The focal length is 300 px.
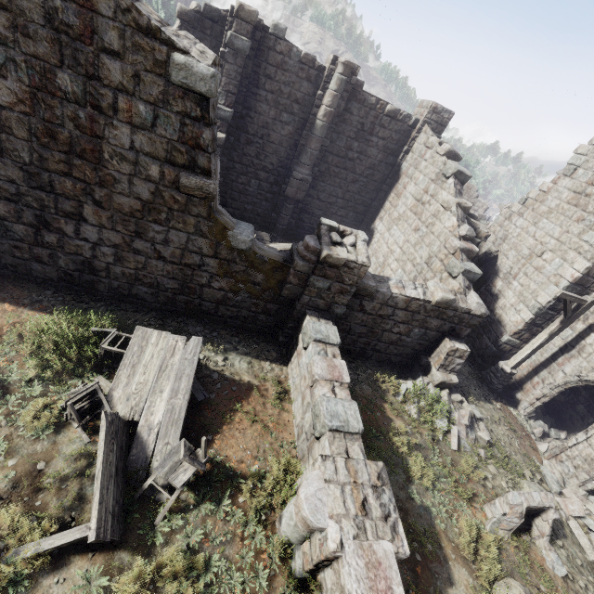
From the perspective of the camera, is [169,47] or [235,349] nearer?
[169,47]

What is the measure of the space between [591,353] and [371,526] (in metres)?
11.0

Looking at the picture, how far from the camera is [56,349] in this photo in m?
6.22

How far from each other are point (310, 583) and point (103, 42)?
30.6 feet

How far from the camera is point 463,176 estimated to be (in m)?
11.4

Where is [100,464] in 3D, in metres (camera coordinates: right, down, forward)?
(-2.91, 2.48, 4.40)

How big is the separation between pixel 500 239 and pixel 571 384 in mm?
7168

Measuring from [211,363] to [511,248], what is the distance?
14.3m

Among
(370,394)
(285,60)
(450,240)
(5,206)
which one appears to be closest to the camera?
(5,206)

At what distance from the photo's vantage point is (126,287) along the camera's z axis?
25.6 ft

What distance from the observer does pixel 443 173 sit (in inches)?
461

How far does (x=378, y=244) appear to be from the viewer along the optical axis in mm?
15234

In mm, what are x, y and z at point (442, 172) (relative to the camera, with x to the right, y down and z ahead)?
(5762, -4952, 11781)

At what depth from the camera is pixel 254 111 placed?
13.6 m

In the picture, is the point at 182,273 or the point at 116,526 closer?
the point at 116,526

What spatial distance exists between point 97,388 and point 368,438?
6.11m

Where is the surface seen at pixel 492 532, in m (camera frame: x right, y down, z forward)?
(4.37, 5.27, 6.65)

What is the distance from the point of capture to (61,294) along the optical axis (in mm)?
7484

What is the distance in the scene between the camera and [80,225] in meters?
6.71

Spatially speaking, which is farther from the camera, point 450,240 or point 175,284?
point 450,240

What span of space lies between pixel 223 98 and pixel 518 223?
1433cm

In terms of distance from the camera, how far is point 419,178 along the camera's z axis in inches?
526

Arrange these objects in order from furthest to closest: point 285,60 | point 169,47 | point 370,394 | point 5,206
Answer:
1. point 285,60
2. point 370,394
3. point 5,206
4. point 169,47
